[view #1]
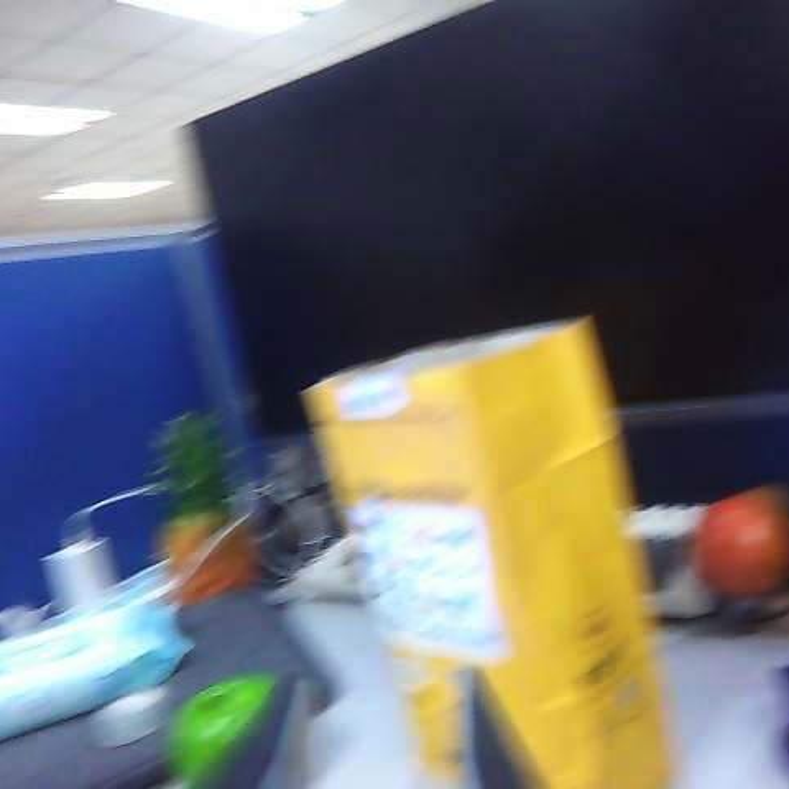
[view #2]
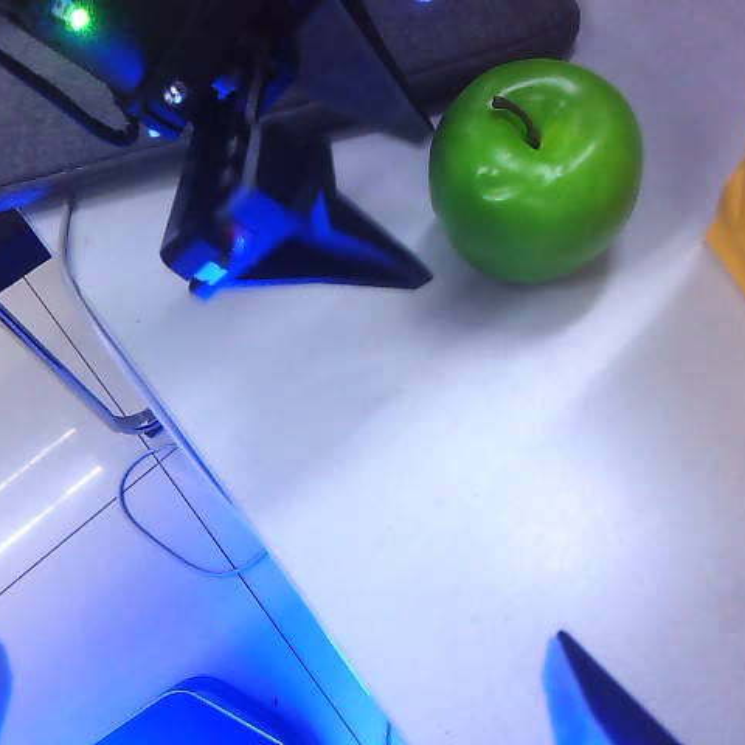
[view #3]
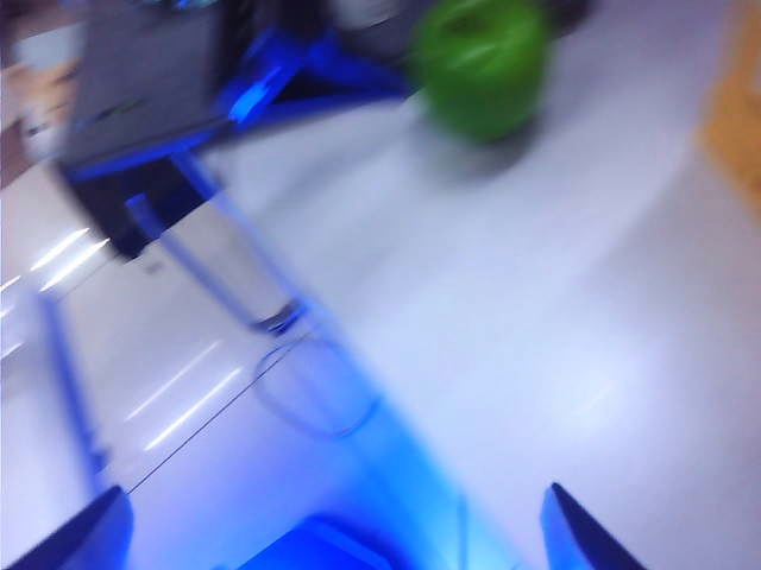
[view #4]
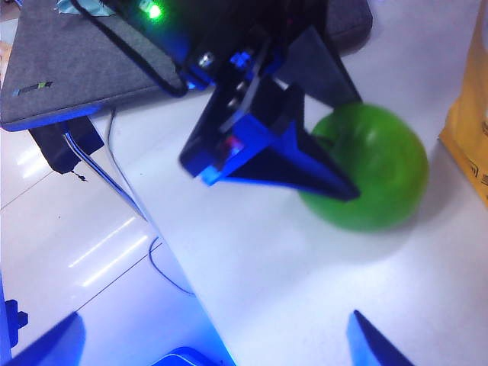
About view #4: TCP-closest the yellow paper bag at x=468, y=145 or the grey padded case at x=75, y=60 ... The yellow paper bag.
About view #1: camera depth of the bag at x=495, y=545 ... 0.384m.
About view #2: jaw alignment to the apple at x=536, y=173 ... 0.073m to the right and 0.011m up.
